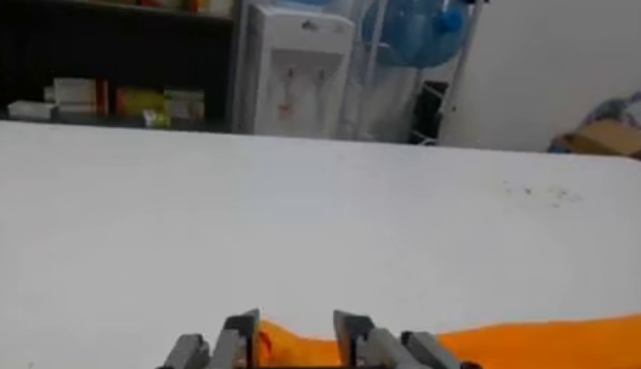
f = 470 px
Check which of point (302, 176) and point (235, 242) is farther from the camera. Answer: Point (302, 176) is the more distant one.
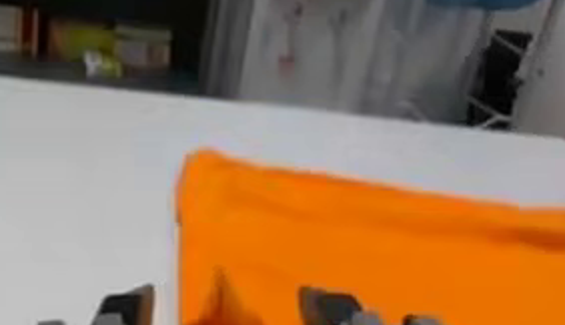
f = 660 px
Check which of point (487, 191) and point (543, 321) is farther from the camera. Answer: Point (487, 191) is the more distant one.
